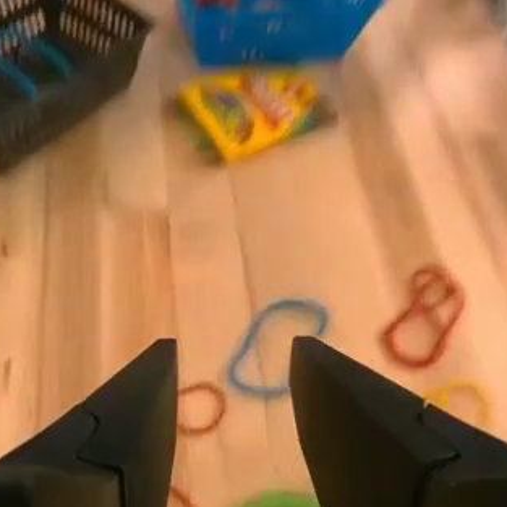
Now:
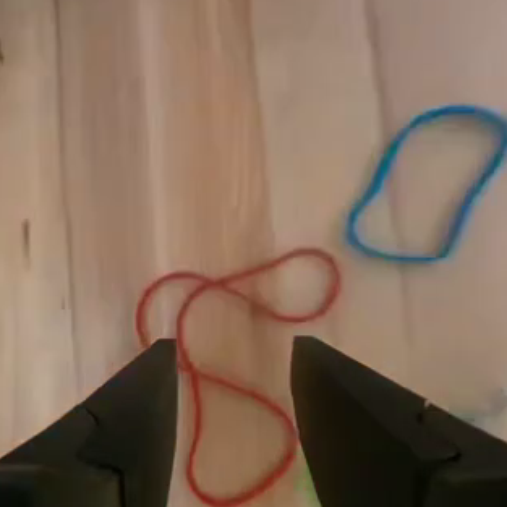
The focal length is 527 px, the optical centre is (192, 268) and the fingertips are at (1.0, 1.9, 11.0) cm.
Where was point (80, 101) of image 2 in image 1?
[57, 284]
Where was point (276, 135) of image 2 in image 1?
[184, 312]
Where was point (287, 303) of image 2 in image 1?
[191, 420]
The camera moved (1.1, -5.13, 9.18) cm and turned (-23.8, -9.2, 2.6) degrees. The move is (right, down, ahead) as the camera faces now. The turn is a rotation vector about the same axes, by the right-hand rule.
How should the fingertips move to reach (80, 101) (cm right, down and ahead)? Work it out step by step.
In image 1: (57, 284)
Lens distortion: small
With the camera's turn undone = (57, 284) rotated by (23.8, 9.2, -2.6) degrees = (135, 62)
Parallax in x = 135 - 80 = 55 px
Pixels from centre = 135 - 192 = -57 px
Depth = (focal length · move right - pixels from centre · move ahead) / parallax = (527 · 1.1 - (-57) · 9.18) / 55 = (579.7 - (-523.26)) / 55 = 1102.96 / 55 = 20.1 cm
Right of the camera = (x - centre x) · depth / focal length = (80 - 192) · 20.1 / 527 = -4.3 cm
Down from the camera = (y - centre y) · depth / focal length = (101 - 268) · 20.1 / 527 = -6.4 cm
From the fingertips = (right, down, depth) - fingertips = (-4.3, -6.4, 20.1) - (1.0, 1.9, 11.0) = (-5.3, -8.3, 9.1) cm
Between the fingers? no
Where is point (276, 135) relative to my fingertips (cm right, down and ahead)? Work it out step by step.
In image 1: (184, 312)
Lens distortion: small
With the camera's turn undone = (184, 312) rotated by (23.8, 9.2, -2.6) degrees = (269, 83)
Parallax in y = 83 - 135 = -52 px
Pixels from centre = 83 - 268 = -185 px
Depth = (focal length · move down - pixels from centre · move ahead) / parallax = (527 · (-5.13) - (-185) · 9.18) / (-52) = (-2703.51 - (-1698.3)) / (-52) = -1005.21 / (-52) = 19.3 cm
Right of the camera = (x - centre x) · depth / focal length = (276 - 192) · 19.3 / 527 = 3.1 cm
Down from the camera = (y - centre y) · depth / focal length = (135 - 268) · 19.3 / 527 = -4.9 cm
From the fingertips = (right, down, depth) - fingertips = (3.1, -4.9, 19.3) - (1.0, 1.9, 11.0) = (2.1, -6.8, 8.3) cm
Between the fingers? no
